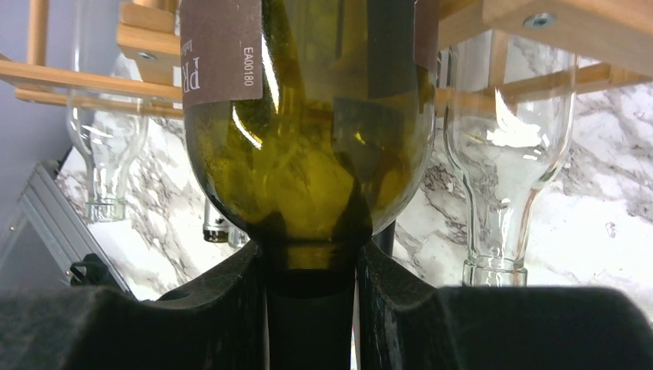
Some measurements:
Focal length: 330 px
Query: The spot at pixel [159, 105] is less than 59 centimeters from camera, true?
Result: Yep
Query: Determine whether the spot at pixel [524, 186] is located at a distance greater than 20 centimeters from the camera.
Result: Nope
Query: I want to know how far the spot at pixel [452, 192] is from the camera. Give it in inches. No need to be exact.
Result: Approximately 12 inches
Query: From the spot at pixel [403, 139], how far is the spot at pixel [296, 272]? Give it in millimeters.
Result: Approximately 50 millimeters
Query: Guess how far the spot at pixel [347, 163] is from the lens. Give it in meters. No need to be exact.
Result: Approximately 0.08 meters
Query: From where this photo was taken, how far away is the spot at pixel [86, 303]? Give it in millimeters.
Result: Approximately 34 millimeters
